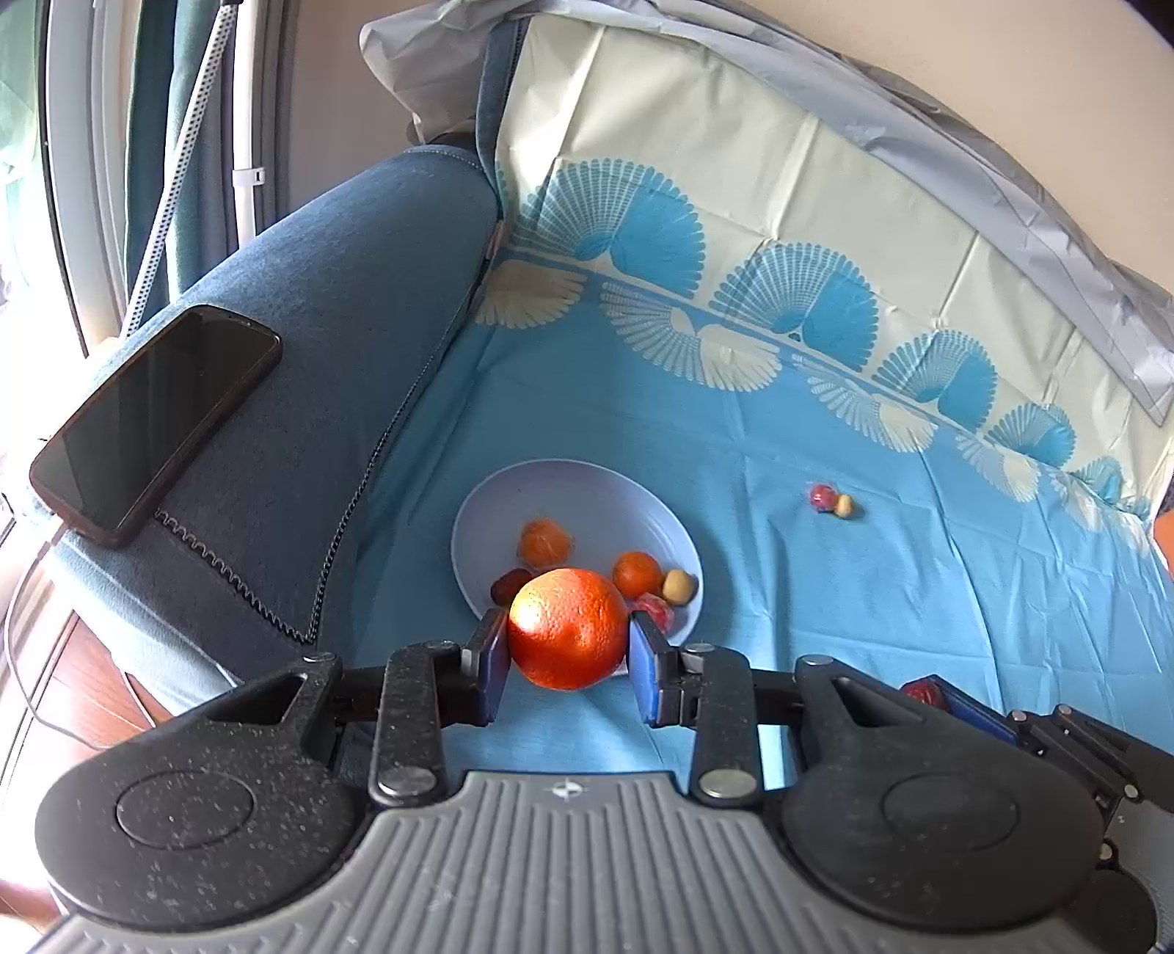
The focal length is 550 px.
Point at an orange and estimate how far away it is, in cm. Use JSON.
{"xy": [569, 617], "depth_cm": 13.8}
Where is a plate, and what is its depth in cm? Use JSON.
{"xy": [609, 514], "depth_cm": 45.9}
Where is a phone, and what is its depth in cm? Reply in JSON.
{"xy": [111, 461], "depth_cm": 18.9}
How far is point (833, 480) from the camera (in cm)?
58.7
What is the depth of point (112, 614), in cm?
20.1
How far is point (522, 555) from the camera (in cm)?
40.2
